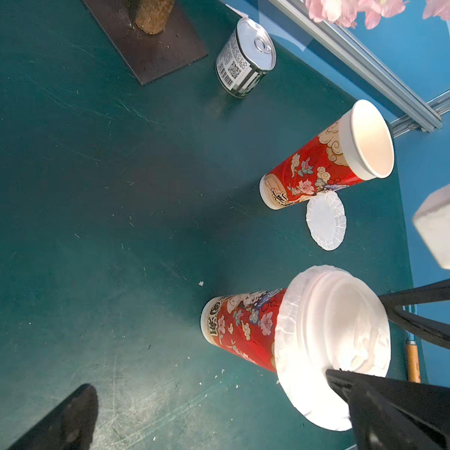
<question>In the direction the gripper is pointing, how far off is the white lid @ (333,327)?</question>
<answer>It's 6.9 cm.</answer>
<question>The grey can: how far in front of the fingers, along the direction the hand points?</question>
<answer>37.4 cm from the fingertips.</answer>
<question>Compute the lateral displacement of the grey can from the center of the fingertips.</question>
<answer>Should be 3.4 cm right.</answer>
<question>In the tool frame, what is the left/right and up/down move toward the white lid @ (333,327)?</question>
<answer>It's 7.7 cm right and 4.1 cm down.</answer>
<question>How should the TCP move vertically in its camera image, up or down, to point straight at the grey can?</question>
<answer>Move the hand up.</answer>
